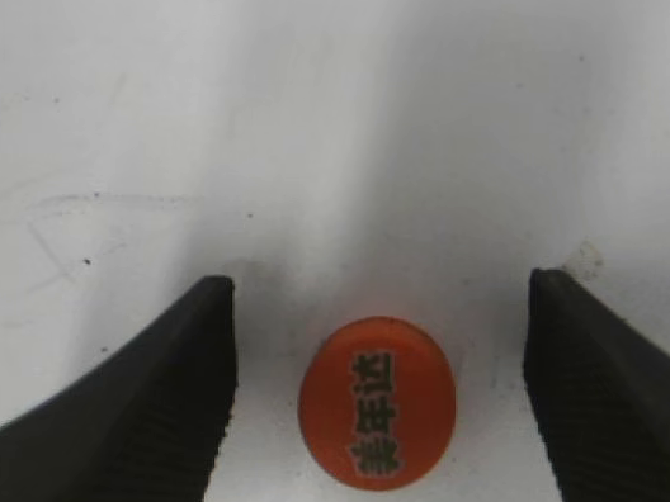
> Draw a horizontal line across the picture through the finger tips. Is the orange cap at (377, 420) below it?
yes
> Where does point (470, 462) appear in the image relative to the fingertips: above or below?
below
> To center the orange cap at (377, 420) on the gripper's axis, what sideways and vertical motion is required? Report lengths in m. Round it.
0.00 to the left, 0.01 down
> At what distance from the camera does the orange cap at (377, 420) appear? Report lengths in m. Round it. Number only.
0.11
